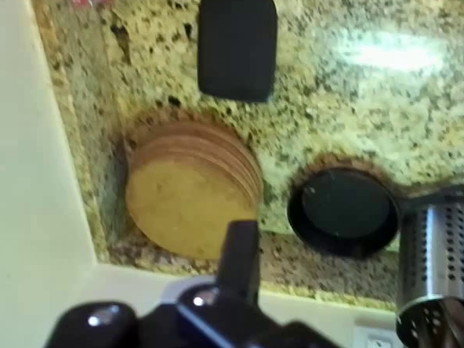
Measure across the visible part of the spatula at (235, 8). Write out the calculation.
Physical size ≈ 9.3 cm
Opposite edges: (198, 8), (276, 8)
Apparent size = 276 − 198 = 78 px
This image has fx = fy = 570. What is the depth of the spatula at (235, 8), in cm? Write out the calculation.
Depth = focal length × physical size ÷ apparent size = 570 × 9.3 ÷ 78 = 68.0 cm
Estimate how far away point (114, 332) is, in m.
0.102
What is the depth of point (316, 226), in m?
0.859
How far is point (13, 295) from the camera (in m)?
0.662
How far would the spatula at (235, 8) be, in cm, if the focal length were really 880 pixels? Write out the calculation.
Depth = focal length × physical size ÷ apparent size = 880 × 9.3 ÷ 78 = 104.9 cm
